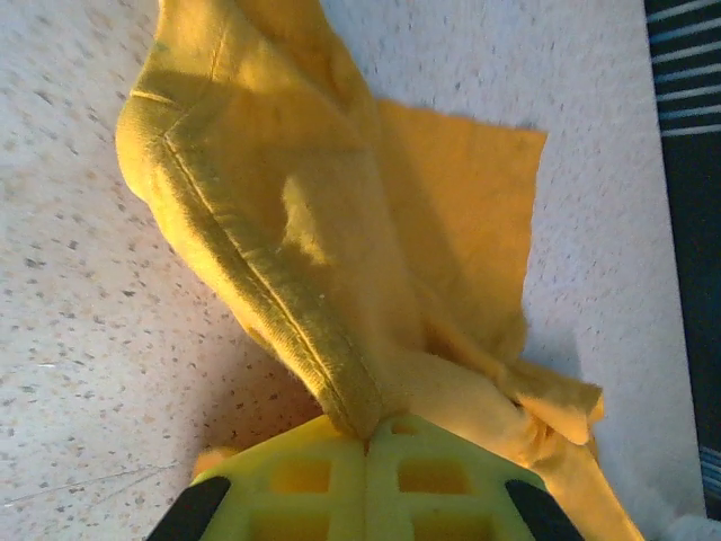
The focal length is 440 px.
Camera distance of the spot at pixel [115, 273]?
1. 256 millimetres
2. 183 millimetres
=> 2
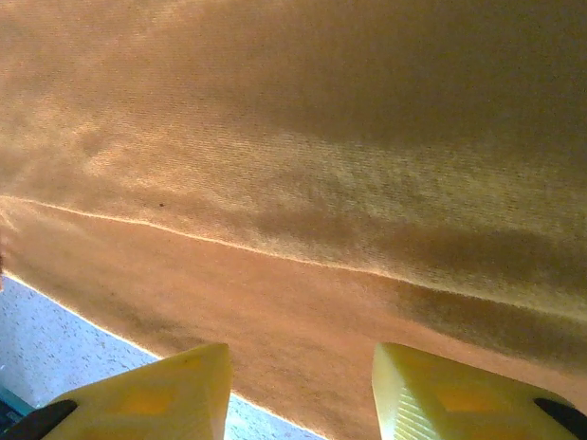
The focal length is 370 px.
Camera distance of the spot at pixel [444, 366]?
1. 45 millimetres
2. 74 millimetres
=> 2
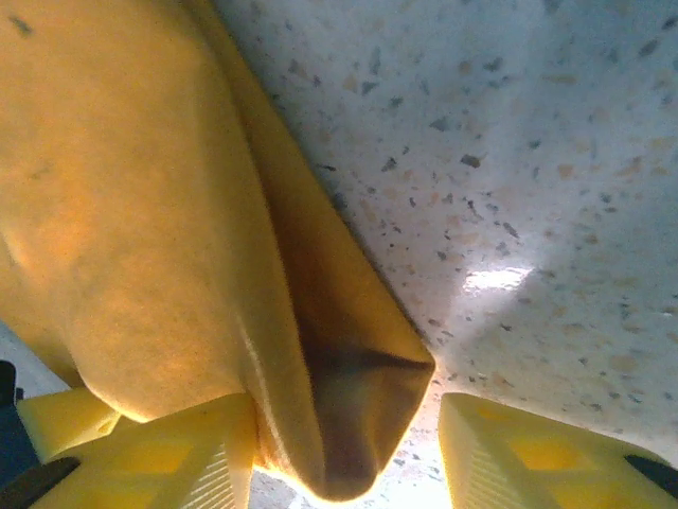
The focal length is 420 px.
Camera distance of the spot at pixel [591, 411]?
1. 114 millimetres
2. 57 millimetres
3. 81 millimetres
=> 3
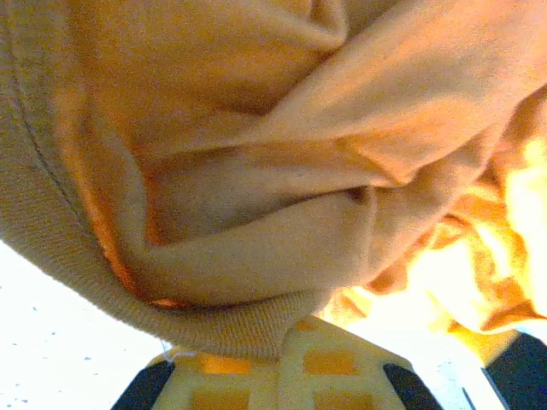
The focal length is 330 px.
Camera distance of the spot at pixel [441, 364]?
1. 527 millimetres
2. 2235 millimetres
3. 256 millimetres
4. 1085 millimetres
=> 3
